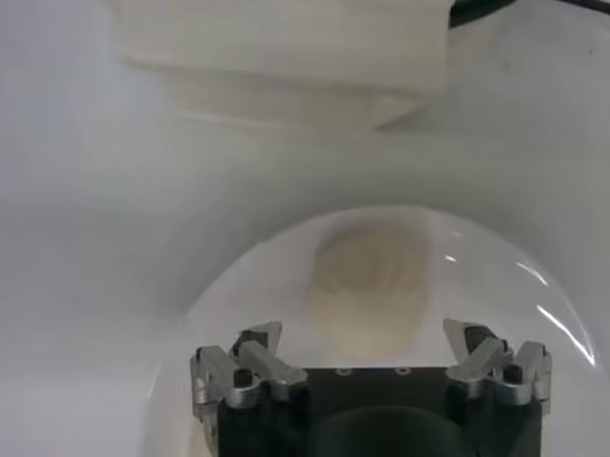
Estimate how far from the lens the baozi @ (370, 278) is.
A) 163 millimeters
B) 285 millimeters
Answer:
B
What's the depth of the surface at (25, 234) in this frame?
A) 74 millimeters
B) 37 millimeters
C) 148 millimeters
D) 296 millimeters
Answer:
D
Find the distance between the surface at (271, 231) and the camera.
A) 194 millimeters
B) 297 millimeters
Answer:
B
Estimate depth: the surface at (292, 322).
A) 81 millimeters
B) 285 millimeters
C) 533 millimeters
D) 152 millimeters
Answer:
B
